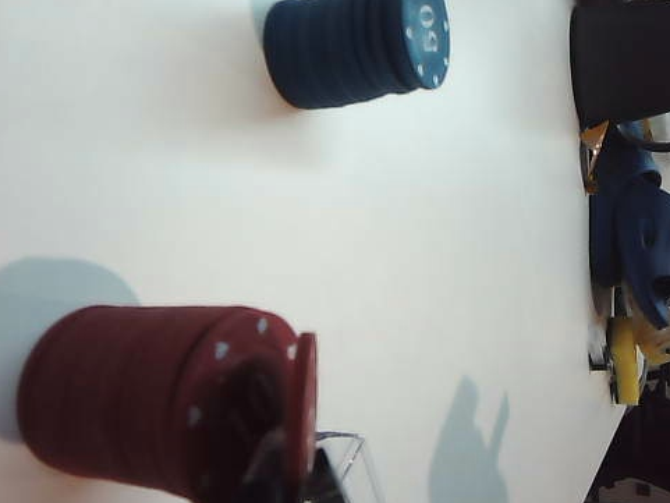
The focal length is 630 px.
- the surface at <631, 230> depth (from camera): 754 mm.
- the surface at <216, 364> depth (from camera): 117 mm.
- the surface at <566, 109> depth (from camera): 667 mm.
